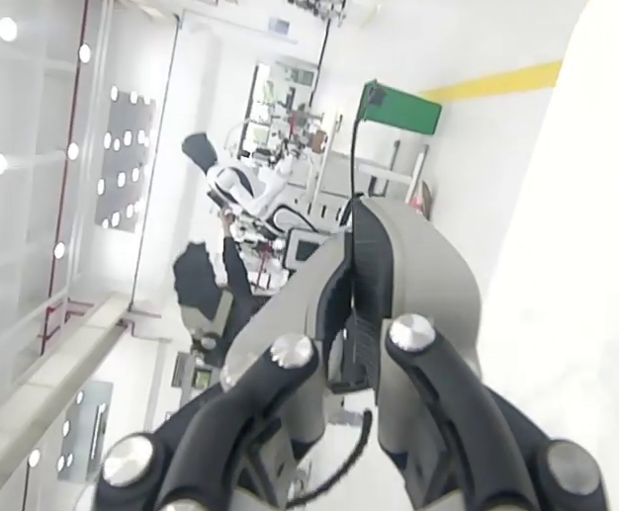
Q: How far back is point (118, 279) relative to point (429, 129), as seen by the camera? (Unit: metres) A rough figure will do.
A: 4.6
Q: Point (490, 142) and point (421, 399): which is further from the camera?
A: point (490, 142)
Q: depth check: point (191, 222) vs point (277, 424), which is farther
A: point (191, 222)
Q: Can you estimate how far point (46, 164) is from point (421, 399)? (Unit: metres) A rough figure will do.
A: 7.4
